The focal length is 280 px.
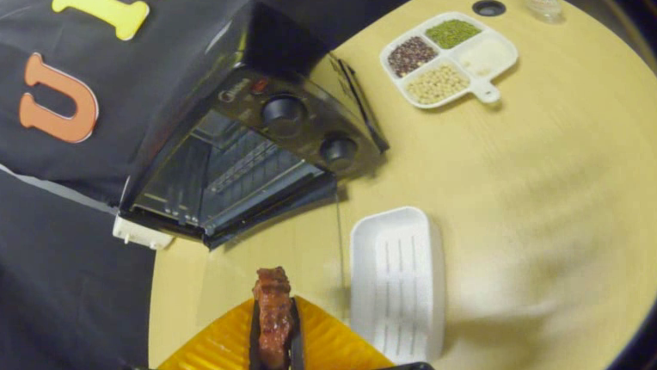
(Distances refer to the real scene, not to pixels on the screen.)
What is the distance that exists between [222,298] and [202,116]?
348mm

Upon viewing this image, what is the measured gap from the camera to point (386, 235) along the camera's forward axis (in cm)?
25.4

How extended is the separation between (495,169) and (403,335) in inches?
7.33

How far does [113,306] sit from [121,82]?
79.3 centimetres

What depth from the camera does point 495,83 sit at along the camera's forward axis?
0.802 ft

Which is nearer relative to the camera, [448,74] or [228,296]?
[448,74]

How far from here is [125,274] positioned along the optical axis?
0.69m

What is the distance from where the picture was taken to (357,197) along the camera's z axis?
1.056 ft

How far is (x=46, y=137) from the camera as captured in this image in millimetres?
519

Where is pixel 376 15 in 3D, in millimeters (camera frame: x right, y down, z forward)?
(129, -427, 499)

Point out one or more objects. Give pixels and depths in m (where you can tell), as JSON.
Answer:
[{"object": "white divided dish", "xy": [449, 58], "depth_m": 0.287}, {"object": "empty white ribbed tray", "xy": [397, 282], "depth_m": 0.234}, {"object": "black toaster oven", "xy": [268, 127], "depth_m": 0.222}, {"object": "white handle", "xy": [141, 232]}, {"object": "light wooden table", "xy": [543, 222]}]

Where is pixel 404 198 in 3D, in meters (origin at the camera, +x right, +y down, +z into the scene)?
(0.079, 0.015, 0.280)

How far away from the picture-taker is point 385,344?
20.9 cm

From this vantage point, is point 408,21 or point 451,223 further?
point 408,21

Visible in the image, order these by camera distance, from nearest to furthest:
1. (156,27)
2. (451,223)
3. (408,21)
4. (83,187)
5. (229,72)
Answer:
(229,72) < (451,223) < (408,21) < (156,27) < (83,187)

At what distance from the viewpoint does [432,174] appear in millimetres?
268

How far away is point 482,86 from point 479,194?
5.29 inches

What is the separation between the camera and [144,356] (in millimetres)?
577
